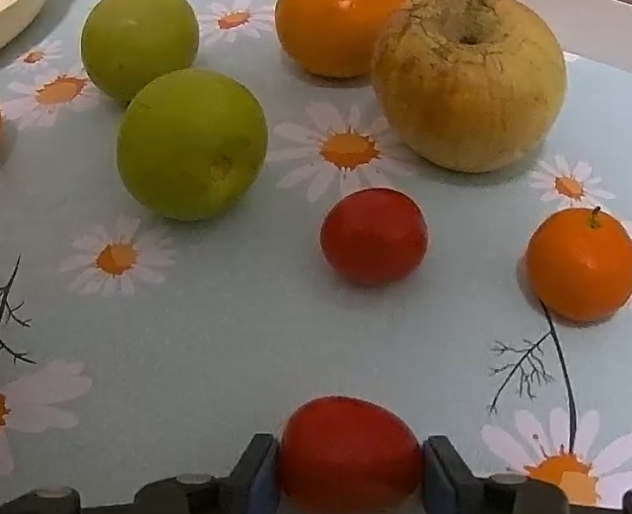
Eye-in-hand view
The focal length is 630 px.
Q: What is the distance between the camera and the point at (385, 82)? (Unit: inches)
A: Approx. 8.8 in
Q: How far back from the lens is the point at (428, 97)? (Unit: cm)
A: Approx. 21.1 cm
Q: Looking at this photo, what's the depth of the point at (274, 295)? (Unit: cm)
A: Approx. 20.8 cm
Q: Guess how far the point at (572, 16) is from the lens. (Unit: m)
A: Approx. 0.294 m
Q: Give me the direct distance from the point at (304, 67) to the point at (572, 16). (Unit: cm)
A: Approx. 14.0 cm
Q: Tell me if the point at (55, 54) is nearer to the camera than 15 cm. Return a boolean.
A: False
